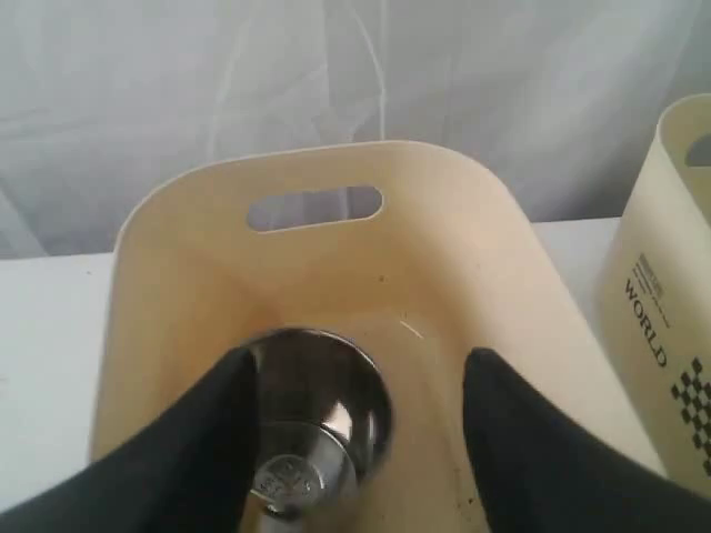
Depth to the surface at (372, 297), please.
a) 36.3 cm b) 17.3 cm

a

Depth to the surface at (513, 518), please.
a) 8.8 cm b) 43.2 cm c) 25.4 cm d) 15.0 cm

a

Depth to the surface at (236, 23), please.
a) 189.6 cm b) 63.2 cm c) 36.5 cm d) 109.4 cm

c

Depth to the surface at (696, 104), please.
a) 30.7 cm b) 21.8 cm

a

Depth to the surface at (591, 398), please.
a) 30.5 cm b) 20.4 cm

b

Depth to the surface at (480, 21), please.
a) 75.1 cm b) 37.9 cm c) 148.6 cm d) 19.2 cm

b

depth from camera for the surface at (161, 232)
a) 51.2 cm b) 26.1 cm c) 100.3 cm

b

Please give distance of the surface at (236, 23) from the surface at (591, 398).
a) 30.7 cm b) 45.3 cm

a

